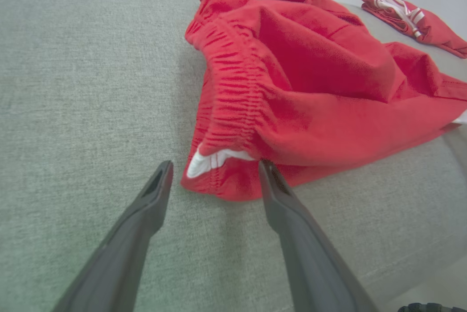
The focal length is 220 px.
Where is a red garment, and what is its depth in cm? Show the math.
Pixel: (436, 34)
Endpoints: (409, 35), (422, 9)
Size in pixels = sqrt((422 - 409)^2 + (35 - 9)^2) = 29 px
Real size ≈ 4.5 cm
Distance = focal length * real size / size in pixels = 220 * 4.5 / 29 = 34.1 cm
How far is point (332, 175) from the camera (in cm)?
15.2
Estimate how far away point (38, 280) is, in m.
0.089
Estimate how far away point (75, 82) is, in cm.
13.6
